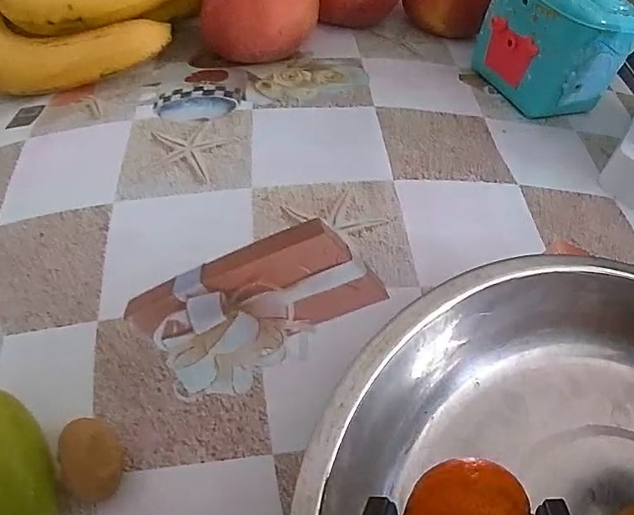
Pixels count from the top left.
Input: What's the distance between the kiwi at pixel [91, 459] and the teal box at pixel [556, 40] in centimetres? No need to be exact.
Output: 29
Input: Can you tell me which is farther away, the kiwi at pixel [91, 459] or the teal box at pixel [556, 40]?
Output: teal box
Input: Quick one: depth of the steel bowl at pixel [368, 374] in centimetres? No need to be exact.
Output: 15
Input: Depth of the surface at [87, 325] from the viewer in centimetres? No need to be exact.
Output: 19
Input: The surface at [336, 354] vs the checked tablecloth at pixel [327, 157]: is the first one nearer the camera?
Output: Yes.
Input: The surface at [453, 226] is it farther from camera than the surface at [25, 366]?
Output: Yes.
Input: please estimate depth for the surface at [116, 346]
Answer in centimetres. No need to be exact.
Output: 19
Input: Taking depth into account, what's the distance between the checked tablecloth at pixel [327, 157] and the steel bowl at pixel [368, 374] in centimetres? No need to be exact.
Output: 13
